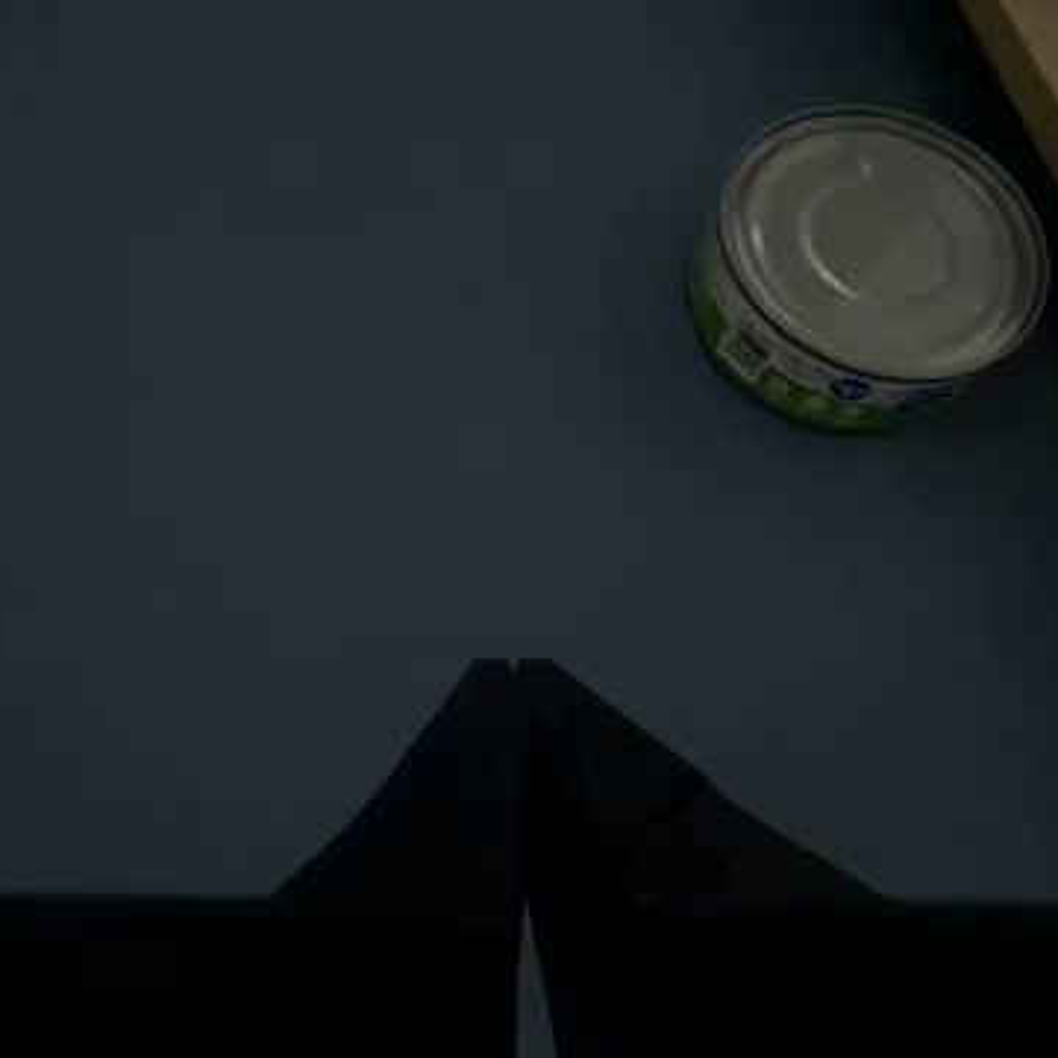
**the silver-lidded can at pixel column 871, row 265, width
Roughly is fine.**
Probably around 82 mm.

